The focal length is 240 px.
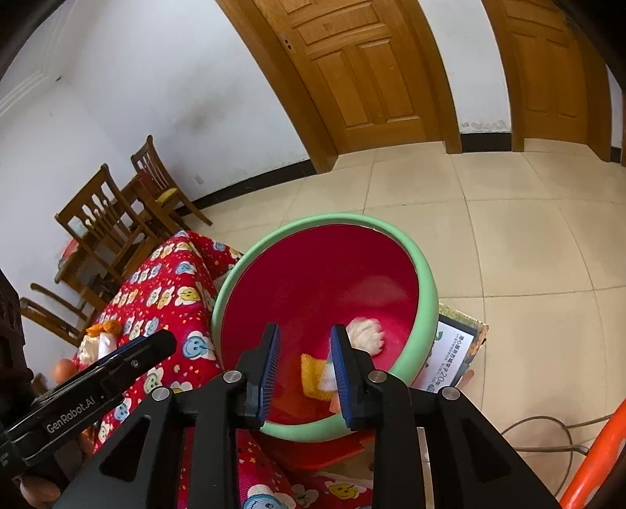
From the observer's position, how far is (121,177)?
220.9 centimetres

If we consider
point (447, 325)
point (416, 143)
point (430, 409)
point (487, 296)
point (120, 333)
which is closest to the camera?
point (430, 409)

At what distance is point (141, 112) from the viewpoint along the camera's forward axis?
4.693 feet

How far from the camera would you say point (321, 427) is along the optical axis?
0.137 meters

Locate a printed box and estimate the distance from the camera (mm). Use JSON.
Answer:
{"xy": [456, 348], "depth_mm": 331}

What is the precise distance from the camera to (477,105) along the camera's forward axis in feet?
2.737

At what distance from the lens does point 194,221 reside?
83.33 inches

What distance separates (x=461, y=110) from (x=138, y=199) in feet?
6.517

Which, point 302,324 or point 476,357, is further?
point 476,357

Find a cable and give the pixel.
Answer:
[551, 449]

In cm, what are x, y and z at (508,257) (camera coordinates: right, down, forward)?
(70.5, -3.9, 63.4)

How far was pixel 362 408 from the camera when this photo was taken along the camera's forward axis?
68 mm

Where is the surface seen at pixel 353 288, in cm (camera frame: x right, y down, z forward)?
(6.7, 3.0, 35.1)

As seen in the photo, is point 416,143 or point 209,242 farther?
point 416,143

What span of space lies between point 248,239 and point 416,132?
1.303 meters

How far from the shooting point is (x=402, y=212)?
101.2 centimetres

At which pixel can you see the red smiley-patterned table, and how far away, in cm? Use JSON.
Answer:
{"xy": [168, 297], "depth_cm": 28.2}

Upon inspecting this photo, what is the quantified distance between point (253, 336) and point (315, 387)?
131 mm

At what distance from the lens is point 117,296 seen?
0.409 meters

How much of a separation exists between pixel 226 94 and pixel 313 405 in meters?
1.735
